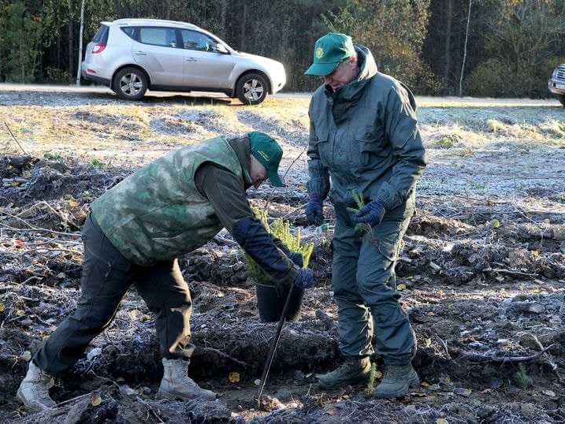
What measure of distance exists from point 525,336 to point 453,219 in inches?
121

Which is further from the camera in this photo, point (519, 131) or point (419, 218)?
point (519, 131)

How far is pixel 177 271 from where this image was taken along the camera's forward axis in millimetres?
4242

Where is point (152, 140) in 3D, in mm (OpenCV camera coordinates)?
(-2032, -1115, 12050)

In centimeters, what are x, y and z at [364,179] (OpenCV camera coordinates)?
(45, -18, 426)

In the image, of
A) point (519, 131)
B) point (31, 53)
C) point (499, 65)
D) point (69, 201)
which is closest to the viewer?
point (69, 201)

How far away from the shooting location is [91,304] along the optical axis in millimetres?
3945

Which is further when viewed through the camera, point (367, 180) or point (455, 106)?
point (455, 106)

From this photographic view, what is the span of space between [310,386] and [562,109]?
17401mm

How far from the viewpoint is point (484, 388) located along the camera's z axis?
464 cm

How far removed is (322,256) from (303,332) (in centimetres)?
163

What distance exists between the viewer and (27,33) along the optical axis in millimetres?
23111

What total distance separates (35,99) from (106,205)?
11.8m

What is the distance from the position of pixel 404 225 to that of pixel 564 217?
459 cm

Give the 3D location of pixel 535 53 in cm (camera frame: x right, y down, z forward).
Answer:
(905, -569, 2792)

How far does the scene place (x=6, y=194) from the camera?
26.3 feet

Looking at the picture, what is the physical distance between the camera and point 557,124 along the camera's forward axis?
17175mm

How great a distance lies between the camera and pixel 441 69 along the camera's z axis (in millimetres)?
30008

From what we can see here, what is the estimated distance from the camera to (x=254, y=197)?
8472 mm

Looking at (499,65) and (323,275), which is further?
(499,65)

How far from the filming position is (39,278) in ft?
19.1

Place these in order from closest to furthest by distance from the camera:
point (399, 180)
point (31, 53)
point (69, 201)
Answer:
point (399, 180)
point (69, 201)
point (31, 53)

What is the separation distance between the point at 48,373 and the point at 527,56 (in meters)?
26.7
